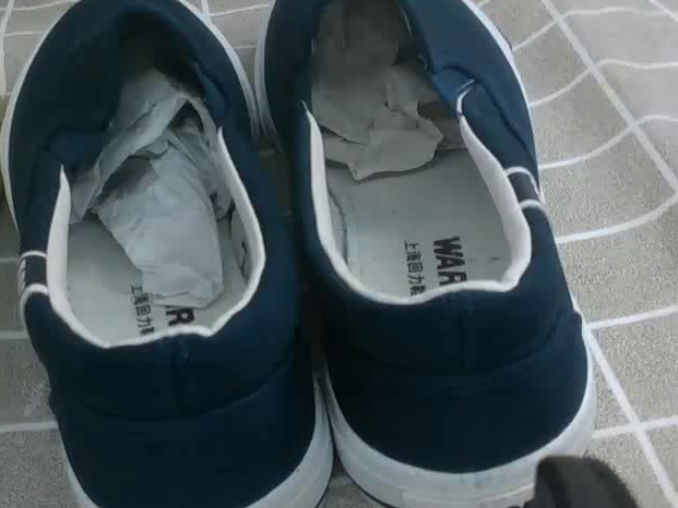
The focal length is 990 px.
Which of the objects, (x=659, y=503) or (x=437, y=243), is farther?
(x=437, y=243)

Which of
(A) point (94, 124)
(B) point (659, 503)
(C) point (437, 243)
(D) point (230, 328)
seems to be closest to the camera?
(D) point (230, 328)

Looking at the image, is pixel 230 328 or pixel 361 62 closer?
pixel 230 328

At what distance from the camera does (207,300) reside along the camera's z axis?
294 mm

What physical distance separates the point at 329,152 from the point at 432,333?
148 mm

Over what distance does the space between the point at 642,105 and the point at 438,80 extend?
0.11 m

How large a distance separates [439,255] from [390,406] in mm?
101

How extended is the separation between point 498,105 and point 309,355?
0.12 meters

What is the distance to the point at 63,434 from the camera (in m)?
0.23

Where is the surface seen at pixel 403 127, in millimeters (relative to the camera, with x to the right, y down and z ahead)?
(22, -44, 349)

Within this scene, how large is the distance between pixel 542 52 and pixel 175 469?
0.873 feet

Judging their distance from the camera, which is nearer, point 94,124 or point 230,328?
point 230,328

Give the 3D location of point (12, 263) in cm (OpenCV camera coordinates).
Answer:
(-11.7, 0.3, 34.7)

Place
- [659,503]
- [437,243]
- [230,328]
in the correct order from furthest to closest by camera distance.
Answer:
[437,243]
[659,503]
[230,328]

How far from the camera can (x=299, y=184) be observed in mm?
273

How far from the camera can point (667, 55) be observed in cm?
40.7

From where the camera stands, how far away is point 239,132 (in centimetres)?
29.1

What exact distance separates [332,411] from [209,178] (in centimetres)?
9.2

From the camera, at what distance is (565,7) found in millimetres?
431

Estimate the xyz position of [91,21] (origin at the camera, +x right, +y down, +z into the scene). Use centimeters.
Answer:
(-7.2, -6.8, 28.8)

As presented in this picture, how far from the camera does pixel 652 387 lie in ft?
0.94

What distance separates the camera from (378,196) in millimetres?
347

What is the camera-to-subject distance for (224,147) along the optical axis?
0.28m
